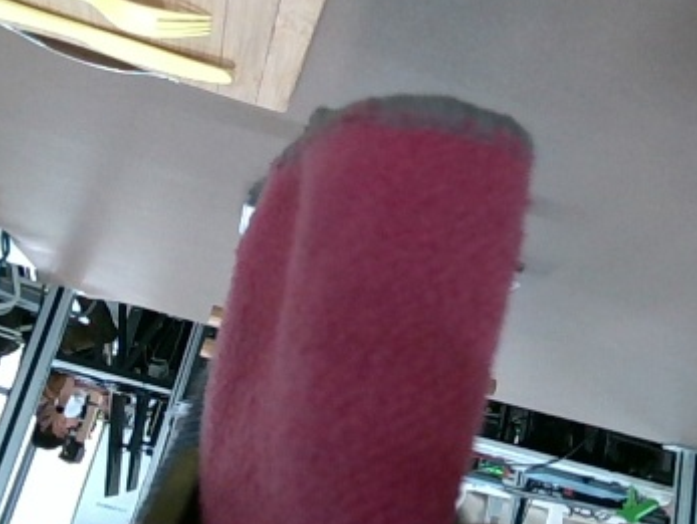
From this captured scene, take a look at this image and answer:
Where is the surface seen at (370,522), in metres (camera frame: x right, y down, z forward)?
(0.003, 0.037, 0.115)

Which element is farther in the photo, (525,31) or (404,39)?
(404,39)

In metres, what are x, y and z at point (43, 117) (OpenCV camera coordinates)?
(-0.229, -0.109, 0.579)

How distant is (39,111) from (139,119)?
93 mm

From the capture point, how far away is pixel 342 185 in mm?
119

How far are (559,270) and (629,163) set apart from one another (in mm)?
213

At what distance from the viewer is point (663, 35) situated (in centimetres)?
30.7

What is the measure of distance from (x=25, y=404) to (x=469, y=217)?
4.462 ft

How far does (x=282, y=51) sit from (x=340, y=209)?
269mm

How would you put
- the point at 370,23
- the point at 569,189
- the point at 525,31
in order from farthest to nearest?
the point at 569,189 → the point at 370,23 → the point at 525,31

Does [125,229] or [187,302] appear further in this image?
[187,302]

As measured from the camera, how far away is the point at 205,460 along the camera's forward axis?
0.461 ft

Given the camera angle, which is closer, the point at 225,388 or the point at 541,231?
the point at 225,388

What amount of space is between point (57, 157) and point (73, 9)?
31.0cm

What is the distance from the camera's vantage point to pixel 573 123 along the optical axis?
0.393 metres

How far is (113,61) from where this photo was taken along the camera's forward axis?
1.436 ft

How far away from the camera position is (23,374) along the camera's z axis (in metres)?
1.338

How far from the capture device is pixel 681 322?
67.4 cm

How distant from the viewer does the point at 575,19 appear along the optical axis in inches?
12.25

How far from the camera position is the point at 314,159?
12.6 centimetres

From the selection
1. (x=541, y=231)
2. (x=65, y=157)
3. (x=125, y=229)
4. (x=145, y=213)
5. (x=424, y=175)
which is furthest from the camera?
(x=125, y=229)

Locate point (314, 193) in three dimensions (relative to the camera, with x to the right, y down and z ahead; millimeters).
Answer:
(-5, -11, 123)

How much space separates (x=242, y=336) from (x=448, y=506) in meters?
0.045
